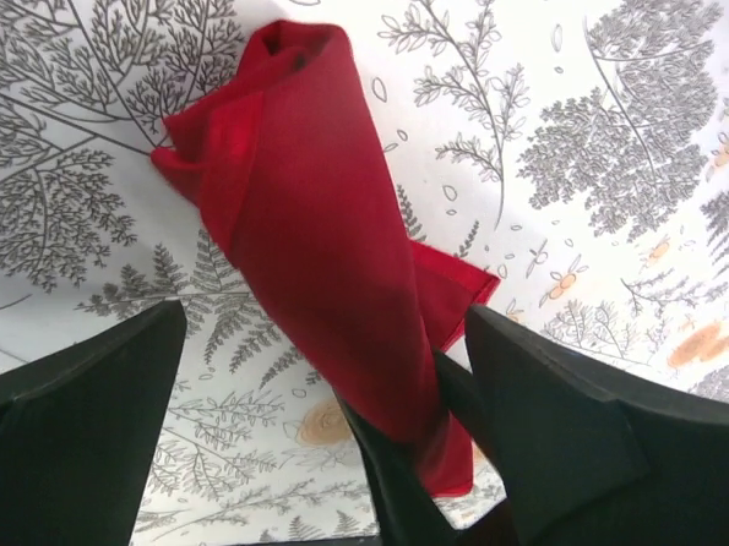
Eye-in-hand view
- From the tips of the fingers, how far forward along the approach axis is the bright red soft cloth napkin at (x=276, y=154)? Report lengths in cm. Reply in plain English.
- Only counting the approach direction, the bright red soft cloth napkin at (x=276, y=154) is forward of the fingertip plane by 0.7 centimeters.
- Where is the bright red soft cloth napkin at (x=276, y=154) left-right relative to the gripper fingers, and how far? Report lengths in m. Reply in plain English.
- Laterally, the bright red soft cloth napkin at (x=276, y=154) lies away from the gripper tips by 0.010 meters to the left.
